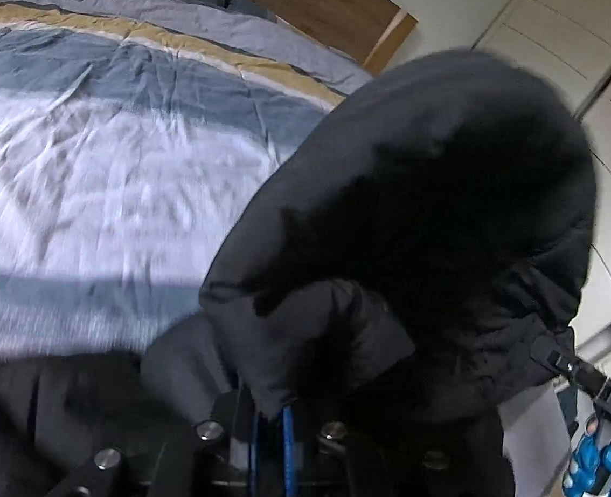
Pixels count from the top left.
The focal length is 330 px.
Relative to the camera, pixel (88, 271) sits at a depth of 242 millimeters.
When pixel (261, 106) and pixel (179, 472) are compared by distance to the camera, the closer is pixel (179, 472).
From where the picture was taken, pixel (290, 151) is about 582 millimeters away.
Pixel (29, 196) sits 242 millimeters from the camera.
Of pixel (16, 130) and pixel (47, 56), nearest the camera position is pixel (16, 130).
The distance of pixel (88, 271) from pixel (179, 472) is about 250 millimeters.
